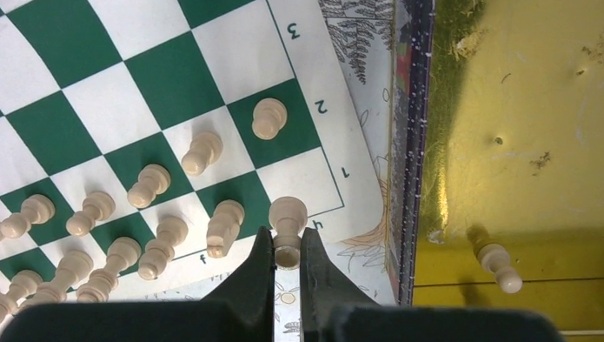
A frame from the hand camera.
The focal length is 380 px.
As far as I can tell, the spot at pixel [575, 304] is 20.6 cm from the camera.
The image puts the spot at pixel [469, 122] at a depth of 18.4 cm.
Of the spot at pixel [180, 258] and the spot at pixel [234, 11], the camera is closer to the spot at pixel [234, 11].
